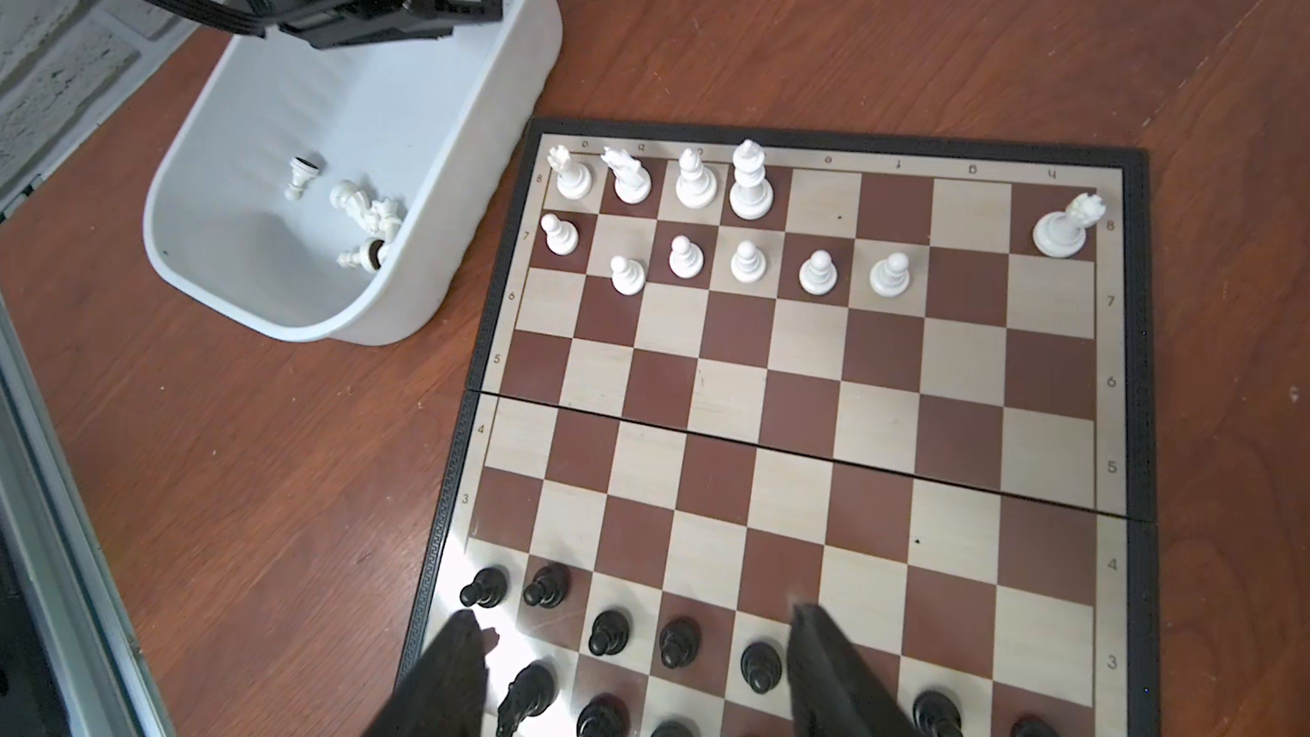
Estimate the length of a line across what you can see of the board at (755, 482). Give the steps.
Actual size ≈ 29.3 cm
Endpoints: (448, 469), (1153, 500)
Apparent size = √((1153 - 448)² + (500 - 469)²) = 706 px
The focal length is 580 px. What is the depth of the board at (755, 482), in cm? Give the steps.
Distance from the camera = focal length × actual size / apparent size = 580 × 29.3 / 706 = 24.1 cm
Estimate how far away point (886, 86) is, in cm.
30.0
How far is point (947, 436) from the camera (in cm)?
23.6
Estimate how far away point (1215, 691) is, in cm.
21.0
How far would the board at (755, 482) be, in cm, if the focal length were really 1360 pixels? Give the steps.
Distance from the camera = focal length × actual size / apparent size = 1360 × 29.3 / 706 = 56.4 cm
